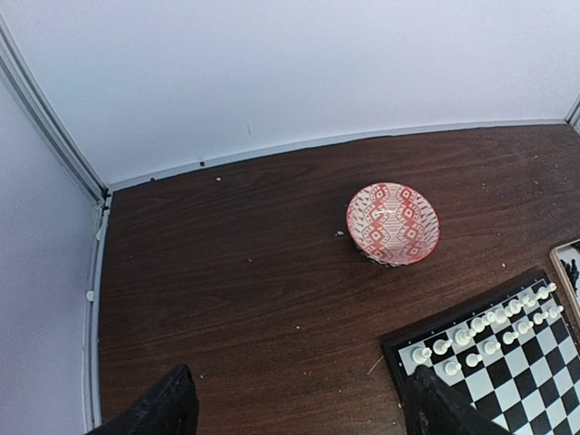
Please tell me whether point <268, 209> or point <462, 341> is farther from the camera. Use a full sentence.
Of point <268, 209> and point <462, 341>, the one farther from the camera is point <268, 209>.
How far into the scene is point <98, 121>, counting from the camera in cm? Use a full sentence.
Point <98, 121> lies at roughly 39.8 centimetres from the camera.
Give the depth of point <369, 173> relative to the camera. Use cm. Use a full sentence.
The z-distance from the camera to point <369, 173> is 47.6 centimetres.
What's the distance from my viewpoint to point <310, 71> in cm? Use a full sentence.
Relative to the camera, point <310, 71> sits at a depth of 42.2 centimetres.
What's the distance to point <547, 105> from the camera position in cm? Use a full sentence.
Measured from the camera, point <547, 105> is 54.8 centimetres away.
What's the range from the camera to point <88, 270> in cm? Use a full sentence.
In camera coordinates, point <88, 270> has a depth of 43.9 centimetres.
